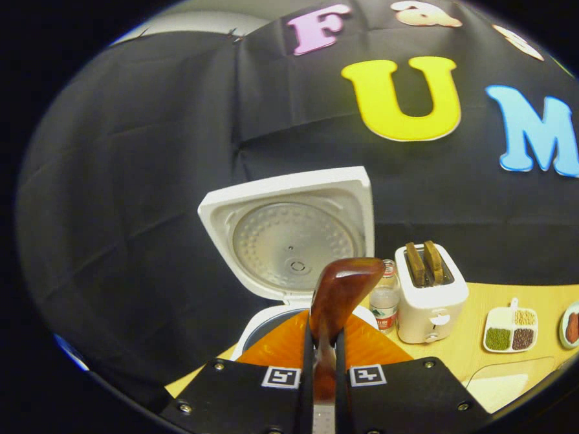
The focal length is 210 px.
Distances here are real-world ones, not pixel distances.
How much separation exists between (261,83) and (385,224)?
28.35 inches

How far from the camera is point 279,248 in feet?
0.941

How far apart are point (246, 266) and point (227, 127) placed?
0.708 m

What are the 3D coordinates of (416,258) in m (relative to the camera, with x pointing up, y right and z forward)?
(-0.091, 0.243, 0.340)

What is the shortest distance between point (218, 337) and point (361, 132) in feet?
3.681

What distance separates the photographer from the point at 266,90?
620 millimetres

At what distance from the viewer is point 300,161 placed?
25.57 inches

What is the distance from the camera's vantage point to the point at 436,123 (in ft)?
1.286

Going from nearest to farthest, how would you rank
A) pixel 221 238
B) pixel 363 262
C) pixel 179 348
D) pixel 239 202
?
pixel 363 262 < pixel 239 202 < pixel 221 238 < pixel 179 348

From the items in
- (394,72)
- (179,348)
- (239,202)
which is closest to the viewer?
(239,202)

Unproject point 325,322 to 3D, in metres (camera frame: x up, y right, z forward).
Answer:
(-0.059, 0.016, 0.089)

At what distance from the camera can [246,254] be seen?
0.987ft

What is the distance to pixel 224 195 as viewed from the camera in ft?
0.794

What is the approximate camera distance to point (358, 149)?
543 mm

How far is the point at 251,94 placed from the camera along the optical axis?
2.146 ft

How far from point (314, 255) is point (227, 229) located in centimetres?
12.6

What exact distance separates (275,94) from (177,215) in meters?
0.613

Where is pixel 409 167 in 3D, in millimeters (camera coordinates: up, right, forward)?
(159, 326, 492)

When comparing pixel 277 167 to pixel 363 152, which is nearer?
pixel 363 152

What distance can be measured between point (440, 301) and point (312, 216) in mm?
268

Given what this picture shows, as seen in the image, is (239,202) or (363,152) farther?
(363,152)

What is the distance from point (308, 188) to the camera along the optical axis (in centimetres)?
21.5
